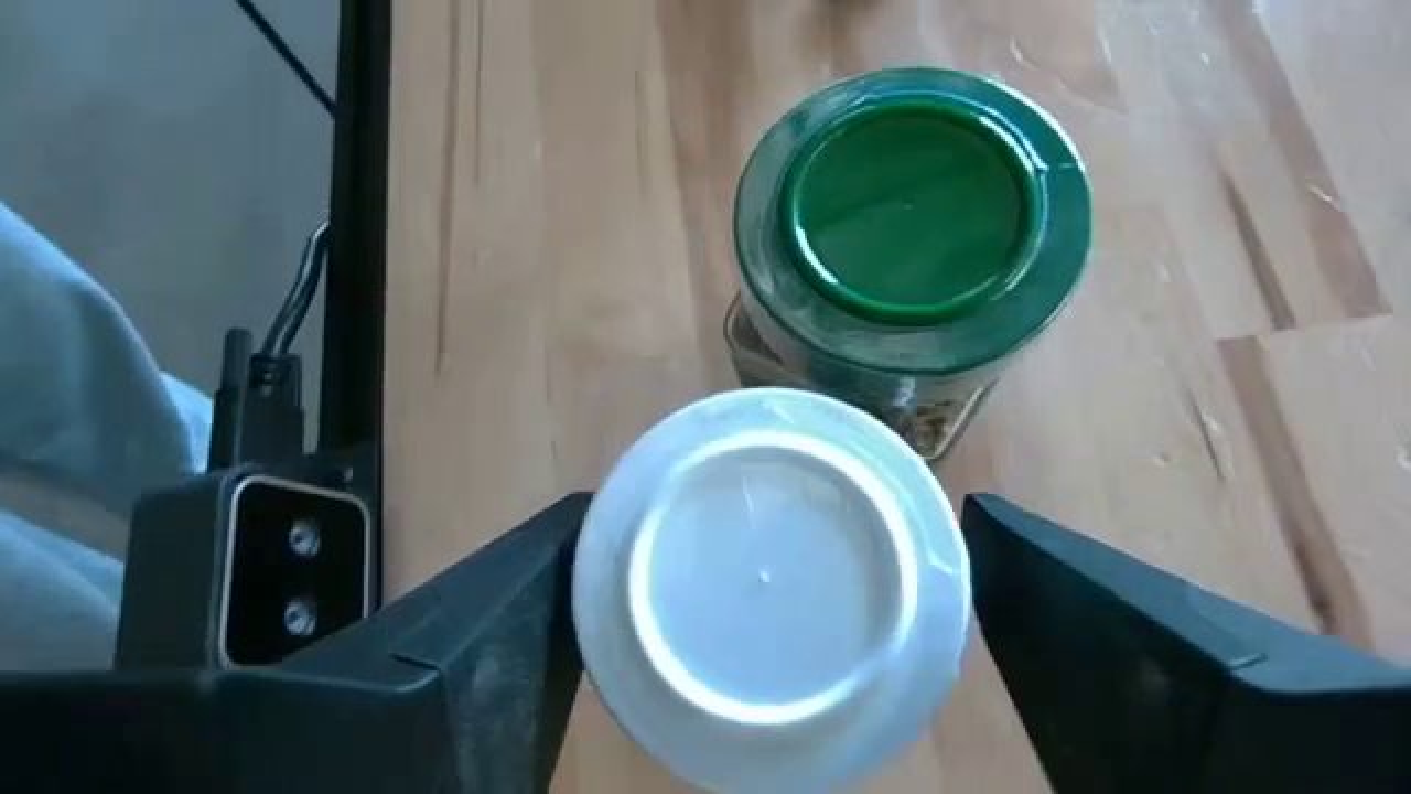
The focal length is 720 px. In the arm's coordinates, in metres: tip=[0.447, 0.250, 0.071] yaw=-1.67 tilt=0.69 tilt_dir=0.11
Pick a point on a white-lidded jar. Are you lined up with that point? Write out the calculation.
White-lidded jar: at (768, 578)
Spot straight below the gripper: (788, 521)
Offset right in the image ≈ 0.000 m
Offset up in the image ≈ -0.011 m
Image right, in the arm's axes = (cos(yaw), sin(yaw)) = (cos(-1.67), sin(-1.67)) = (-0.099, -0.995)
Image up, in the arm's axes = (-sin(yaw), cos(yaw)) = (0.995, -0.099)
Move = offset right · image right + offset up · image up = 0.000 · (-0.099, -0.995) + (-0.011) · (0.995, -0.099) = (-0.011, 0.001) m
Goal = tip + move = (0.447, 0.250) + (-0.011, 0.001) = (0.436, 0.251) m
Length of the move = √((-0.011)² + 0.001²) = 0.011 m
Lined up (within 0.02 m)? 0.011 < 0.02, so yes
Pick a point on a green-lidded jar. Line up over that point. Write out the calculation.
Green-lidded jar: at (913, 210)
Spot straight below the gripper: (788, 521)
Offset right in the image ≈ 0.020 m
Offset up in the image ≈ 0.035 m
Image right, in the arm's axes = (cos(yaw), sin(yaw)) = (cos(-1.67), sin(-1.67)) = (-0.099, -0.995)
Image up, in the arm's axes = (-sin(yaw), cos(yaw)) = (0.995, -0.099)
Move = offset right · image right + offset up · image up = 0.020 · (-0.099, -0.995) + 0.035 · (0.995, -0.099) = (0.033, -0.023) m
Goal = tip + move = (0.447, 0.250) + (0.033, -0.023) = (0.480, 0.227) m
Length of the move = √(0.033² + (-0.023)²) = 0.040 m
Lined up before the move (within 0.02 m)? 0.040 ≥ 0.02, so no
